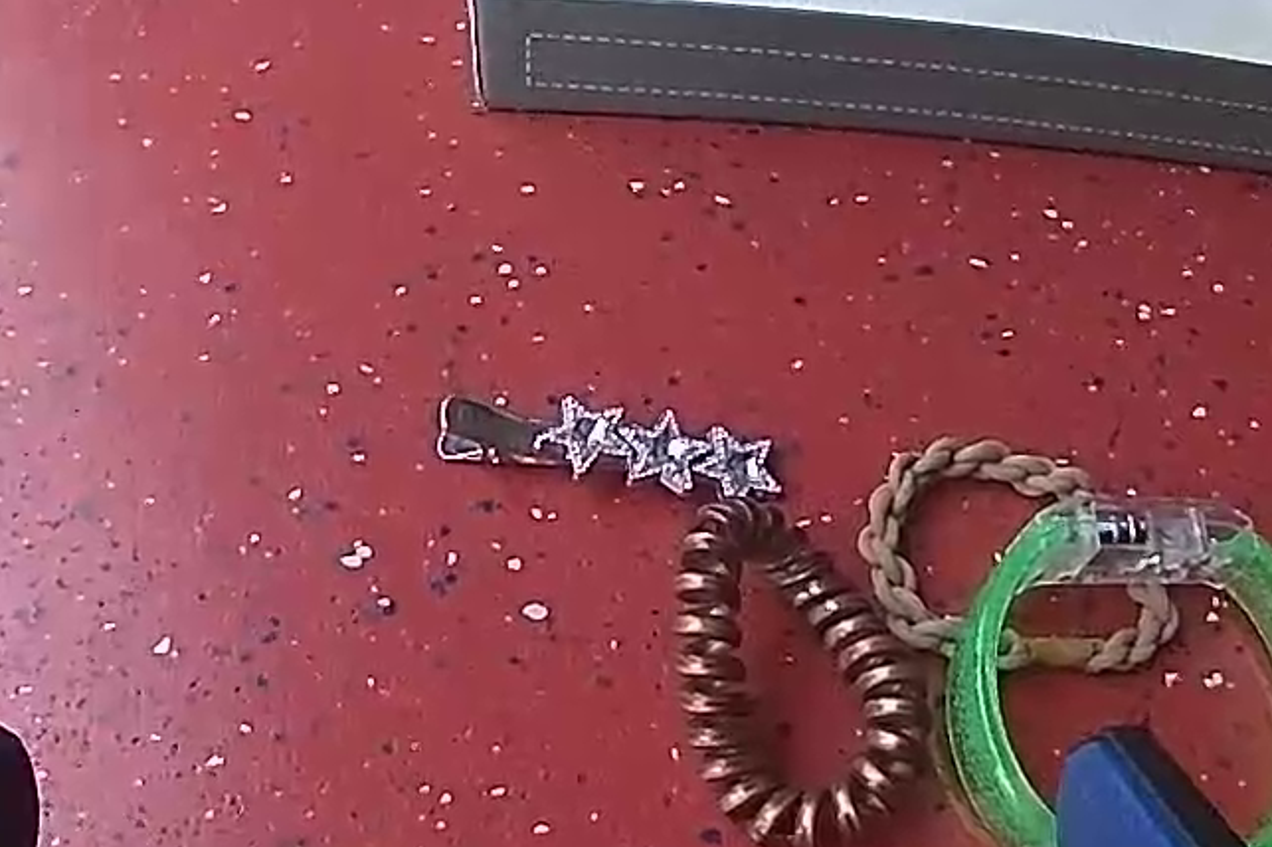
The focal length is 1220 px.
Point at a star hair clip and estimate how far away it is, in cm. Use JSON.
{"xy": [586, 440], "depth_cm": 22.1}
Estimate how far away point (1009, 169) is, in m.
0.28
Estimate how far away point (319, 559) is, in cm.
21.6
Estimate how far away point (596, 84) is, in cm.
28.5
